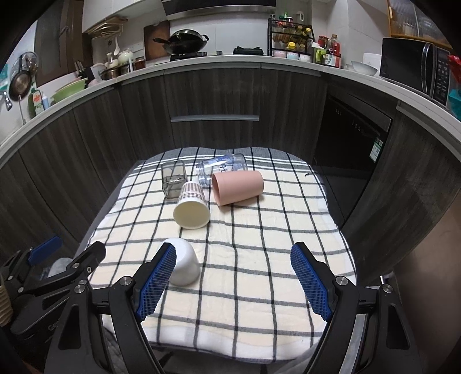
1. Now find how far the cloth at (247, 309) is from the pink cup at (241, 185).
0.25 m
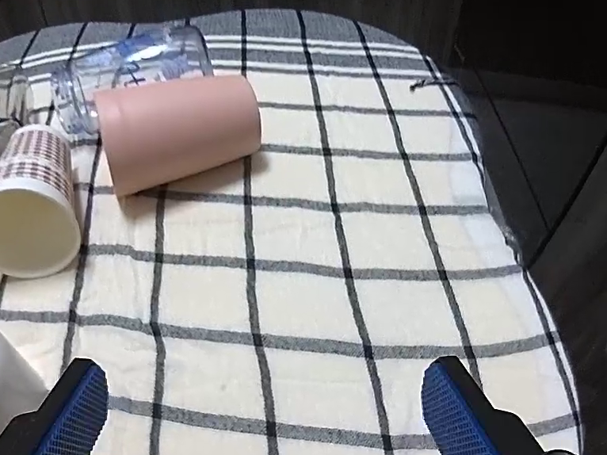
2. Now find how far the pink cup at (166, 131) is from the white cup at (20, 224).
0.11 m
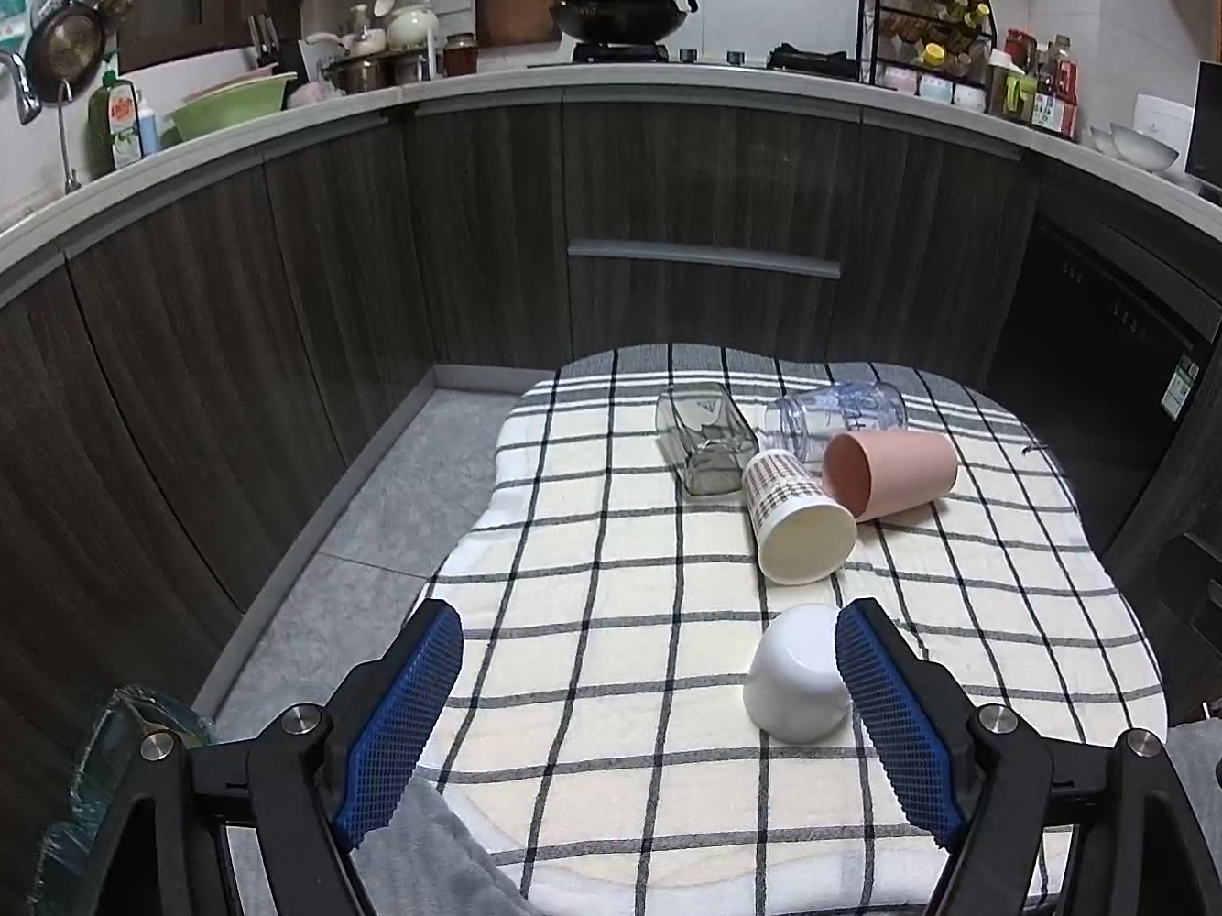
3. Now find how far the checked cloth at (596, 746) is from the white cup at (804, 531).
0.19 m
